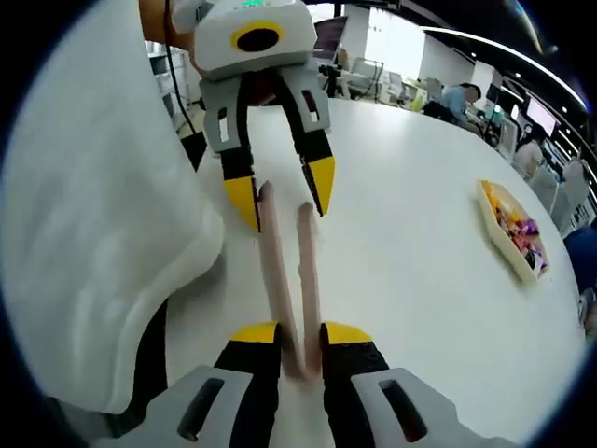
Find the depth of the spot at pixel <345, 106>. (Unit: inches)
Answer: 18.1 in
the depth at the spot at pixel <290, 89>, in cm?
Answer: 11.6 cm
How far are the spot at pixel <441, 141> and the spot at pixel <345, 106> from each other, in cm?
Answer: 28.5 cm
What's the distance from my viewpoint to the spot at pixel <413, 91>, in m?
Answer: 2.837 m
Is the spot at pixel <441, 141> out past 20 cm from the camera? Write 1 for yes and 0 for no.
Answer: 1
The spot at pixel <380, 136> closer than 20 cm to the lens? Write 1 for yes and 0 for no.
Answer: 0
